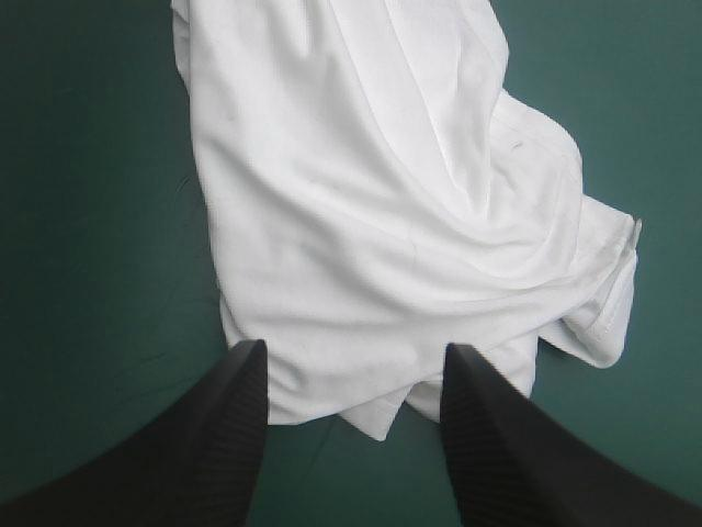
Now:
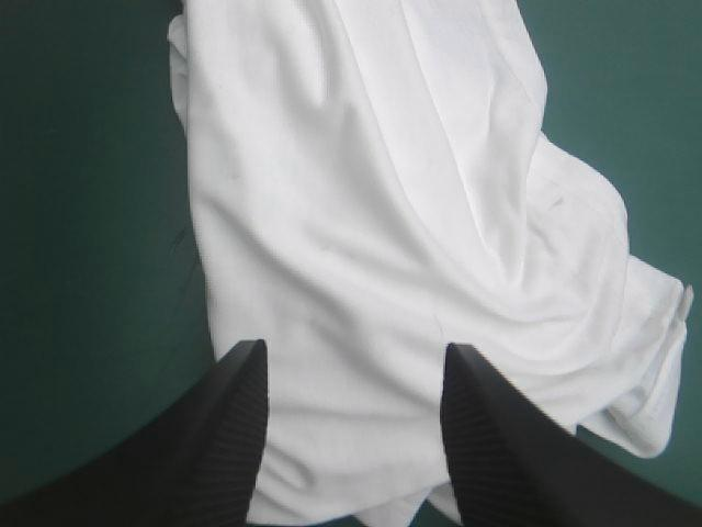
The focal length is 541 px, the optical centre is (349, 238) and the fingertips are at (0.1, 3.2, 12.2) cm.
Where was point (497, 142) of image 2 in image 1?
[464, 94]
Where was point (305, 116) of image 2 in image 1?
[293, 68]
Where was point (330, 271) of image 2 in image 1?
[318, 200]
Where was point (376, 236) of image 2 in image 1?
[357, 170]
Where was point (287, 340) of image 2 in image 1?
[281, 260]
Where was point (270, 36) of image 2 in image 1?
[261, 0]
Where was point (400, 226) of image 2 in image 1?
[378, 160]
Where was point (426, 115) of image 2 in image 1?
[400, 69]
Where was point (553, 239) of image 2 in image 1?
[514, 177]
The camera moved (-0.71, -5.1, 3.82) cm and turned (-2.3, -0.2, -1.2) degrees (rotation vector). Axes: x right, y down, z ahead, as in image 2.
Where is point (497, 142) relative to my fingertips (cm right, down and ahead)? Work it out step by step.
Same point in image 1: (464, 94)
Lens distortion: small
With the camera's turn undone = (464, 94) rotated by (2.3, 0.2, 1.2) degrees = (471, 73)
Shift in y = 73 - 142 = -69 px
Pixels from centre = 73 - 238 = -165 px
Depth = (focal length · move down - pixels from centre · move ahead) / shift = (541 · (-5.1) - (-165) · 3.82) / (-69) = (-2759.1 - (-630.3)) / (-69) = -2128.8 / (-69) = 30.9 cm
Right of the camera = (x - centre x) · depth / focal length = (497 - 349) · 30.9 / 541 = 8.5 cm
Down from the camera = (y - centre y) · depth / focal length = (142 - 238) · 30.9 / 541 = -5.5 cm
Offset = (right, down, depth) - fingertips = (8.5, -5.5, 30.9) - (0.1, 3.2, 12.2) = (8.4, -8.7, 18.7) cm
Between the fingers? no
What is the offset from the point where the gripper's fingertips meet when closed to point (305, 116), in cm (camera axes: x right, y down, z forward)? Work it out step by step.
Same point in image 1: (293, 68)
Lens distortion: small
With the camera's turn undone = (293, 68) rotated by (2.3, 0.2, 1.2) degrees = (298, 43)
Shift in y = 43 - 116 = -73 px
Pixels from centre = 43 - 238 = -195 px
Depth = (focal length · move down - pixels from centre · move ahead) / shift = (541 · (-5.1) - (-195) · 3.82) / (-73) = (-2759.1 - (-744.9)) / (-73) = -2014.2 / (-73) = 27.6 cm
Right of the camera = (x - centre x) · depth / focal length = (305 - 349) · 27.6 / 541 = -2.2 cm
Down from the camera = (y - centre y) · depth / focal length = (116 - 238) · 27.6 / 541 = -6.2 cm
Offset = (right, down, depth) - fingertips = (-2.2, -6.2, 27.6) - (0.1, 3.2, 12.2) = (-2.3, -9.4, 15.4) cm
Between the fingers? no
